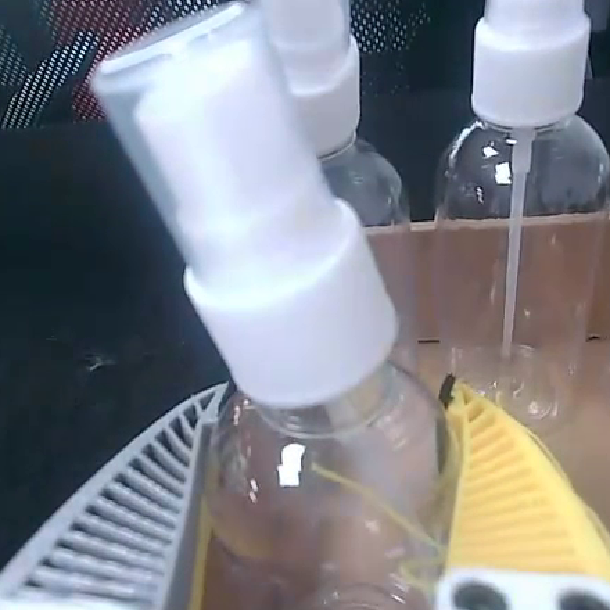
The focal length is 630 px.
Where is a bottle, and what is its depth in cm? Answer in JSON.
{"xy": [523, 192], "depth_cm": 13.8}
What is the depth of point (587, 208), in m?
0.14
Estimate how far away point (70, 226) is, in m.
0.35
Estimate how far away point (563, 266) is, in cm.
15.5
